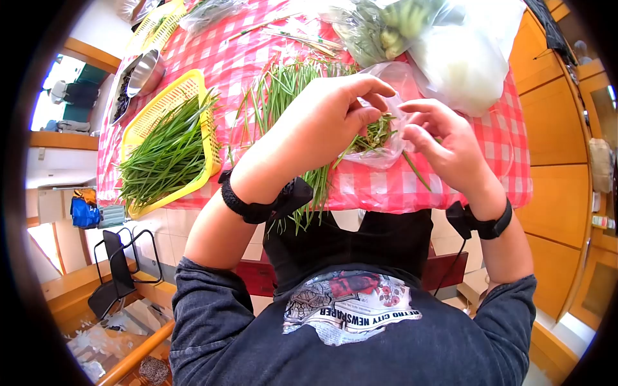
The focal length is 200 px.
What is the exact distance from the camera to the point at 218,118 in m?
0.349

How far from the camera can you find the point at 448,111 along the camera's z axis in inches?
7.15

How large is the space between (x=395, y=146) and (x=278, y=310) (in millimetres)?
336

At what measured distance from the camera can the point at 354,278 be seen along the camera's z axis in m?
0.353

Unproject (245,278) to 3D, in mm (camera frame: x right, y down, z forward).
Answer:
(-313, 324, 648)

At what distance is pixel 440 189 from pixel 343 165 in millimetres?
192

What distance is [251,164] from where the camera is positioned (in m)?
0.181

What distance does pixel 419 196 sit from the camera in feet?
1.132

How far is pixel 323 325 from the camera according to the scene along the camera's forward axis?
0.222 m

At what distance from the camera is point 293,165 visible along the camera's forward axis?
0.590 ft

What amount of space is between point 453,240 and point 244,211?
128.0 centimetres

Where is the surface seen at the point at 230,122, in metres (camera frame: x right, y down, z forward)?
(-0.199, -0.140, 0.348)

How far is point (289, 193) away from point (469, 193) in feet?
0.758

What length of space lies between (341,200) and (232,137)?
24.9cm

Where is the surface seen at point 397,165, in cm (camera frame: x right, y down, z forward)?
(12.3, -4.7, 34.0)

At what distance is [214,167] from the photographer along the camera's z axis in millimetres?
324

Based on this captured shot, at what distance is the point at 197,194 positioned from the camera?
36.5 centimetres
